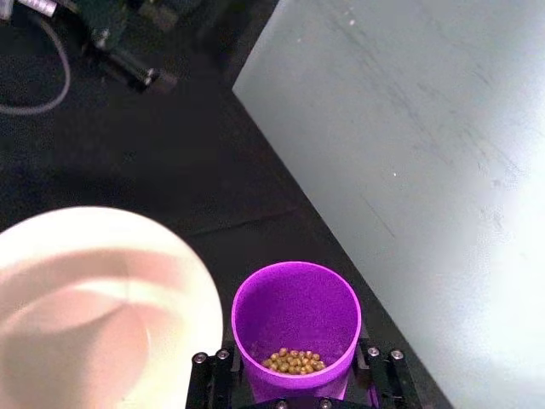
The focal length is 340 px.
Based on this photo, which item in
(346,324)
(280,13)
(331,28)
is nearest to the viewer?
(346,324)

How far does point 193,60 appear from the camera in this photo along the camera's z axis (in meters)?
0.568

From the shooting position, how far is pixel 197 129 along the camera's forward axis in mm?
459

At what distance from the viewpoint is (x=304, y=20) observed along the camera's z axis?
31.81 inches

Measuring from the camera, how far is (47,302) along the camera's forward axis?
215 mm

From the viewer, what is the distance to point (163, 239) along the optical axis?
0.763ft

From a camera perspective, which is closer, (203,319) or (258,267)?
(203,319)

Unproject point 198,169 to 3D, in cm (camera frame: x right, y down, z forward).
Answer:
(-9.0, -4.4, 41.3)

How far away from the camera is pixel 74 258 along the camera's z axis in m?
0.216

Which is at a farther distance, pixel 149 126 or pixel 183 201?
pixel 149 126

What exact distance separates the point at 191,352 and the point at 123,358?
0.167 ft

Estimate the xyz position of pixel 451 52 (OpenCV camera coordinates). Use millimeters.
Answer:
(340, -288, 627)

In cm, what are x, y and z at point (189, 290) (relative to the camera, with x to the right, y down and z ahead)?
(-5.7, 5.9, 23.3)

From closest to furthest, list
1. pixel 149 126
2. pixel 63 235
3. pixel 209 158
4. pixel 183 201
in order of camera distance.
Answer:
pixel 63 235
pixel 183 201
pixel 149 126
pixel 209 158

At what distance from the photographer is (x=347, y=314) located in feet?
0.504

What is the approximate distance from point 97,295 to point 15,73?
260 mm

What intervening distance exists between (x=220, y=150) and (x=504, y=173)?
1.674 feet

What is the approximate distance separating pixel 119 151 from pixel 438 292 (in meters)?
0.666

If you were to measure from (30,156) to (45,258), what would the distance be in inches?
5.79

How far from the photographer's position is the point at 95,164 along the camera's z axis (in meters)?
0.328

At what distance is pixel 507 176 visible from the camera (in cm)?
60.0

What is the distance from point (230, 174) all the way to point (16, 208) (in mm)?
238

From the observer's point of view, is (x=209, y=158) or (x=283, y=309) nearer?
(x=283, y=309)
